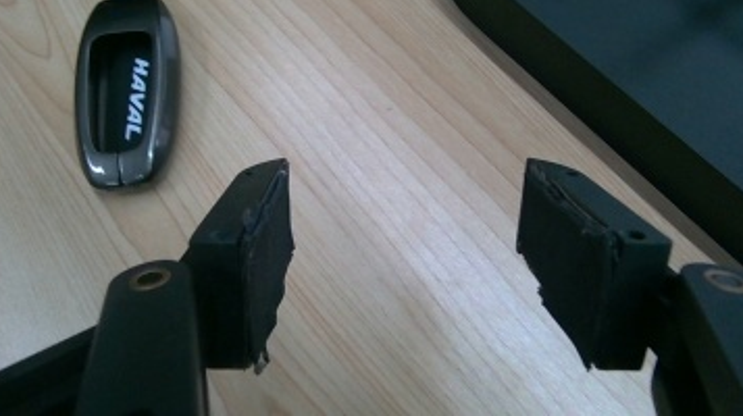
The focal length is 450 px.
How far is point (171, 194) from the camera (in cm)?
18.1
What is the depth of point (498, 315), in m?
0.164
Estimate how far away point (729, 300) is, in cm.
6.0
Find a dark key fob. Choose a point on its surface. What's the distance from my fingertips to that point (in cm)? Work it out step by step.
Where the fingertips would meet: pixel (403, 192), depth ≈ 11.2 cm
Dark key fob: pixel (127, 55), depth ≈ 18.8 cm
Forward = object depth − fingertip depth = 18.8 − 11.2 = 7.6 cm
Right of the fingertips ≈ -10.9 cm
Down from the fingertips ≈ -5.3 cm
Distance = √(forward² + right² + down²) = √(7.6² + (-10.9)² + (-5.3)²) = 14.3 cm
